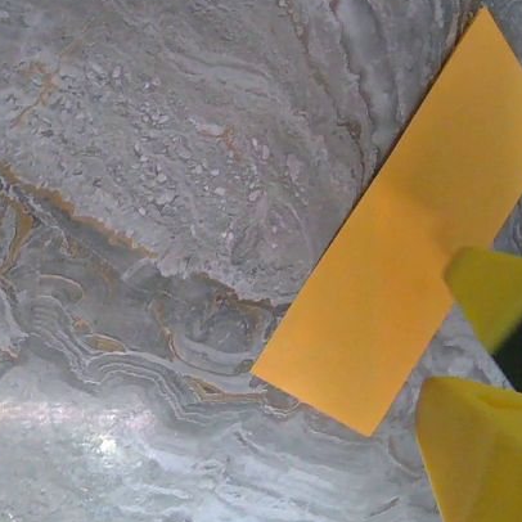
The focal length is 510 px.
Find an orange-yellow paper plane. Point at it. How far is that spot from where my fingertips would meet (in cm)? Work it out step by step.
Where the fingertips would meet: pixel (198, 407), depth ≈ 9.3 cm
Orange-yellow paper plane: pixel (358, 327), depth ≈ 24.3 cm
Forward = object depth - fingertip depth = 24.3 - 9.3 = 15.0 cm
Right of the fingertips ≈ 7.9 cm
Down from the fingertips ≈ 1.8 cm
Total distance = sqrt(forward^2 + right^2 + down^2) = sqrt(15.0^2 + 7.9^2 + 1.8^2) = 17.0 cm
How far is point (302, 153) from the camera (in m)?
0.202
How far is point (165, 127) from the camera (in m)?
0.172
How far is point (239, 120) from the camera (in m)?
0.185
